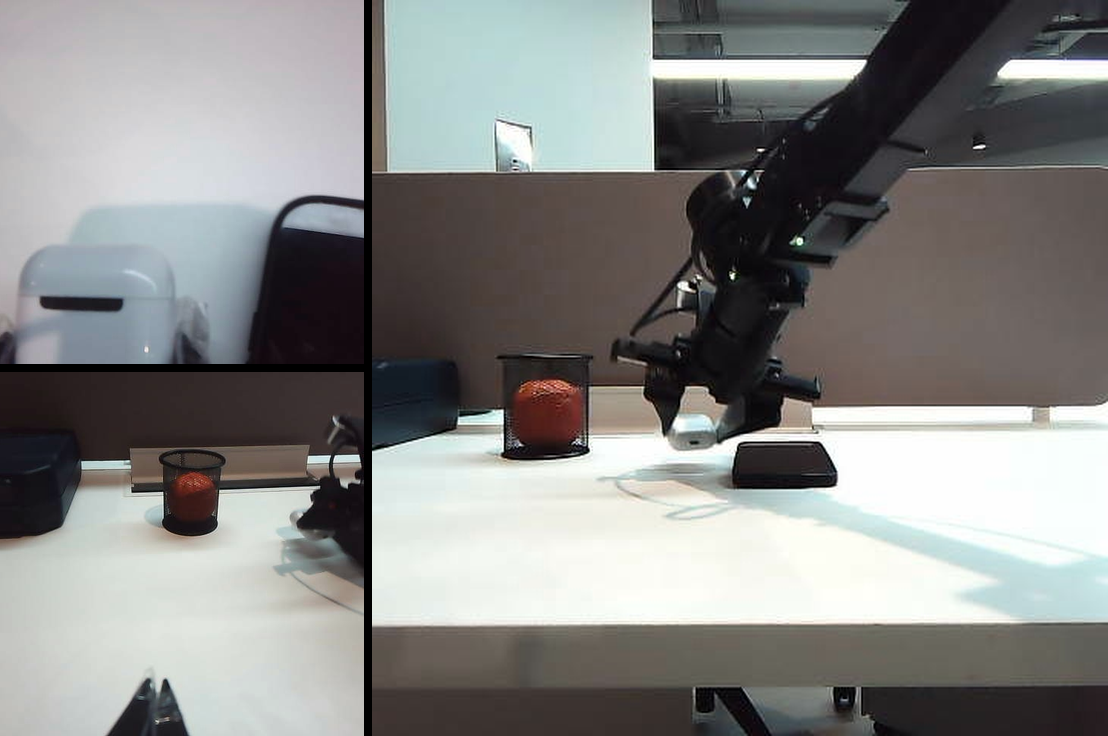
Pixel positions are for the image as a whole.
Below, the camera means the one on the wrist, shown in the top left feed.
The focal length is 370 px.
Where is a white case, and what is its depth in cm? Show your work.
Position in the image: (96, 319)
Edges: (16, 318), (175, 318)
Apparent span = 175 - 16 = 159 px
Physical span ~ 3.9 cm
Distance from the camera = focal length * physical span / apparent span = 370 * 3.9 / 159 = 9.1 cm
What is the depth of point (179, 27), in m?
0.19
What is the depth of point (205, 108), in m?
0.17
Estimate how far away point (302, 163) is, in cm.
14.4
